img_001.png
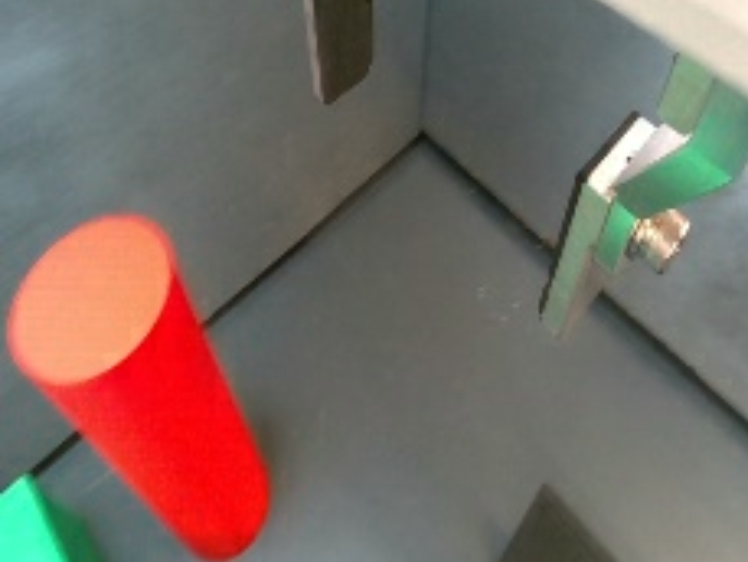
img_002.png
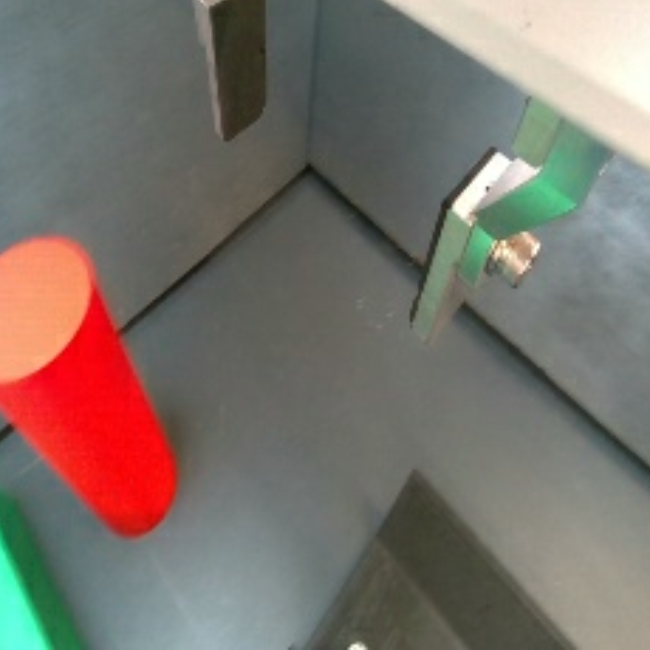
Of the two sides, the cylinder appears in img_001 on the left.
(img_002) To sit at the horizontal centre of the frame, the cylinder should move right.
